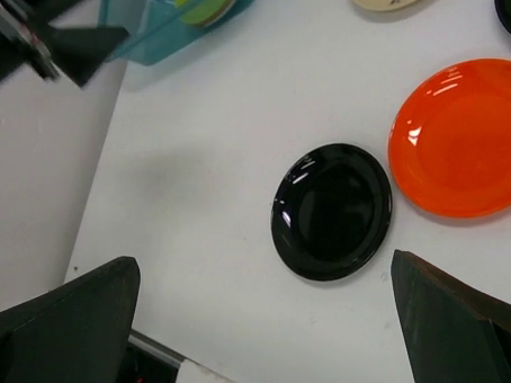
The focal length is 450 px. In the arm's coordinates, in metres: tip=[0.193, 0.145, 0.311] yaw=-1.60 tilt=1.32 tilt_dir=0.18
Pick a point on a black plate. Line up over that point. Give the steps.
Black plate: pixel (334, 199)
Spot straight below the gripper: (495, 329)
Error right in the picture ≈ -0.138 m
Error up in the picture ≈ 0.145 m
Picture right, in the arm's axes = (cos(yaw), sin(yaw)) = (cos(-1.60), sin(-1.60)) = (-0.029, -1.000)
Picture up, in the arm's axes = (-sin(yaw), cos(yaw)) = (1.000, -0.029)
Move = error right × picture right + error up × picture up = -0.138 × (-0.029, -1.000) + 0.145 × (1.000, -0.029) = (0.149, 0.134) m
New position = tip + move = (0.193, 0.145) + (0.149, 0.134) = (0.342, 0.279) m
Distance to move = √(0.149² + 0.134²) = 0.200 m
Lined up before moving (within 0.02 m)? 0.200 ≥ 0.02, so no
